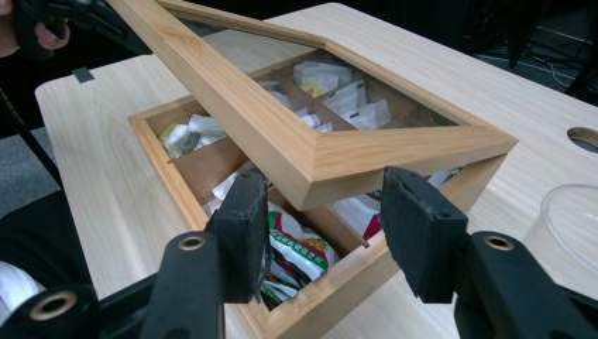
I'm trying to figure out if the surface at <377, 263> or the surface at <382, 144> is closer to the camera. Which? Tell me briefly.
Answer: The surface at <382, 144>.
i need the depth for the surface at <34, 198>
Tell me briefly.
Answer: Maybe 40.4 inches.
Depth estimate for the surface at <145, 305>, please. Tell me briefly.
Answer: Maybe 2.4 inches.
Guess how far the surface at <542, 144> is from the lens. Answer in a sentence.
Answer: The depth is 14.1 inches.
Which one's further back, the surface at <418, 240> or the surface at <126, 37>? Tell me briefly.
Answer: The surface at <126, 37>.
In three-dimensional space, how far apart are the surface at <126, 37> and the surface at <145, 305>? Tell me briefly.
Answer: Close to 8.8 inches.
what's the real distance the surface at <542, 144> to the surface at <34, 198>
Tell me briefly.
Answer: 53.5 inches
